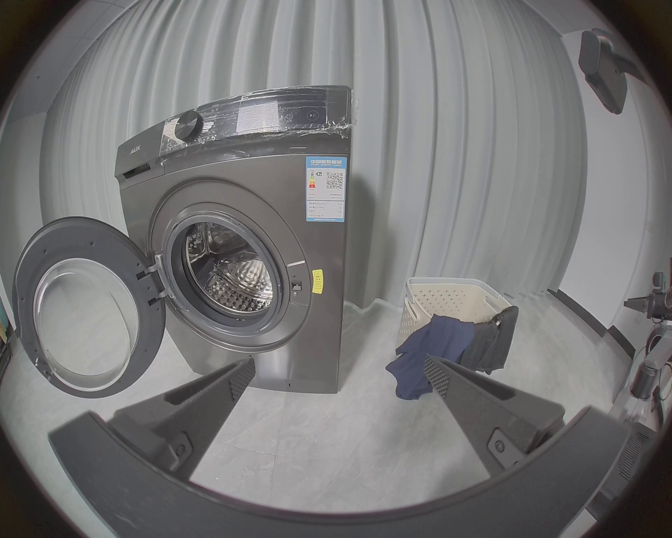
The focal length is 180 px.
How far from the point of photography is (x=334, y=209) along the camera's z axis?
0.305 metres

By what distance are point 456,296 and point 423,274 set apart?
32.1 centimetres

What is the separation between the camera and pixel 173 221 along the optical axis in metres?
0.318

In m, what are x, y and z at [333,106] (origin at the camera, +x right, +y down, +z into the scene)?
(-0.005, -0.256, 0.227)

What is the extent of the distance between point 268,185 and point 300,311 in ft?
0.890

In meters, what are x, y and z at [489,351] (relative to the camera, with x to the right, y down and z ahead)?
(0.510, 0.277, 0.459)

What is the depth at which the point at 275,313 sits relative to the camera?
0.407m

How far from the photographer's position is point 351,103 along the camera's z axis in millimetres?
232

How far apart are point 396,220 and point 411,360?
2.200 ft

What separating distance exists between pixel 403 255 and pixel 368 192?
0.383 metres

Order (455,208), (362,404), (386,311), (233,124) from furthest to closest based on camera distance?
(386,311), (455,208), (362,404), (233,124)

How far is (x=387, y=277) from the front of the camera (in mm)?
1041

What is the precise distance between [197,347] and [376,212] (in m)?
0.876

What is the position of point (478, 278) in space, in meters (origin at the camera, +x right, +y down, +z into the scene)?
(0.943, 0.063, 1.015)

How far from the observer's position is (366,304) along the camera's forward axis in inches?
40.62

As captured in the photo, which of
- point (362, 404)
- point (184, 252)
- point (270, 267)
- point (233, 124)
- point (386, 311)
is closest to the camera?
point (233, 124)

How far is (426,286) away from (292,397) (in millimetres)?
657

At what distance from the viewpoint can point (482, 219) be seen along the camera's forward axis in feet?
2.929

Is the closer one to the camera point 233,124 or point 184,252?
point 233,124

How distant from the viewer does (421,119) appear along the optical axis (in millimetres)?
635

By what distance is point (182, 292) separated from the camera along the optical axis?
402 mm

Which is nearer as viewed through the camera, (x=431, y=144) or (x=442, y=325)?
(x=442, y=325)

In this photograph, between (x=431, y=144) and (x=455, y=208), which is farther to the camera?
(x=455, y=208)
